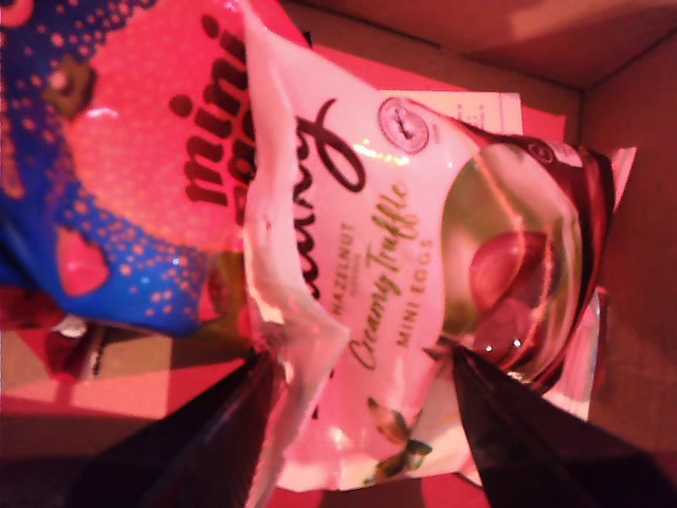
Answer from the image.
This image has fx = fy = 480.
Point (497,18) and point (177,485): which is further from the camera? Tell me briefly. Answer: point (497,18)
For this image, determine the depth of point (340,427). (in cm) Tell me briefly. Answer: Roughly 11.4 centimetres from the viewpoint.
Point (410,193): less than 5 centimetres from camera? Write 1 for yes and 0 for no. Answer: 0
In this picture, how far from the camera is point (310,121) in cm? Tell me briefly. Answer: Estimated at 9.8 centimetres.
